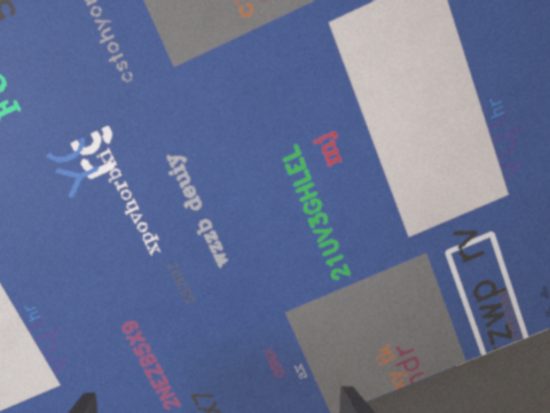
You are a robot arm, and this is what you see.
How far must the jaws travel forward to reach the level of the book, in m?
0.021 metres
Question for the scene: gripper goes 0.04 metres ahead in its facing direction — is the spot at x=125, y=166 still beyond it?
no
Quick one: lateral offset from the jaws to the book, in m?
left: 0.003 metres
